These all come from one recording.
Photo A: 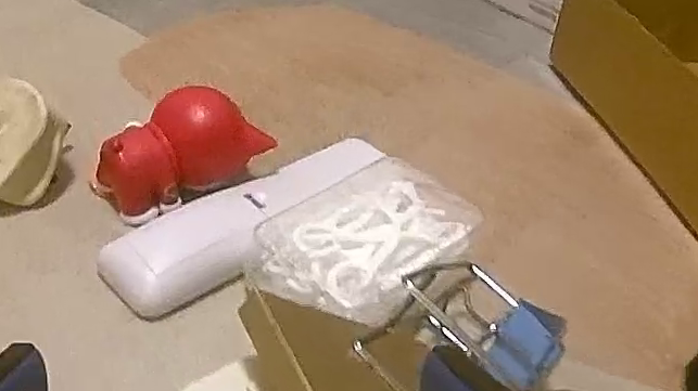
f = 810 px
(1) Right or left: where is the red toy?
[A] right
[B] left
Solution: [B] left
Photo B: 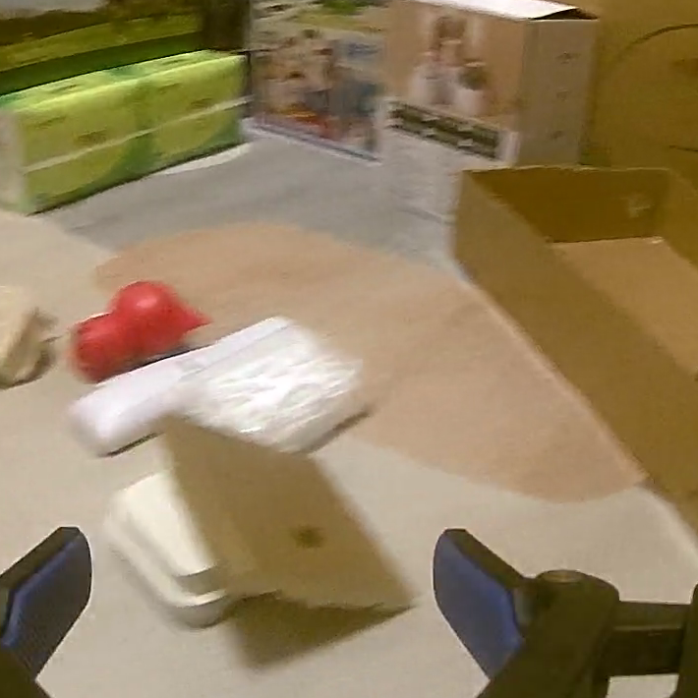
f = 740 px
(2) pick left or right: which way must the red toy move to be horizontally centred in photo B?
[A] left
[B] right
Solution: [B] right
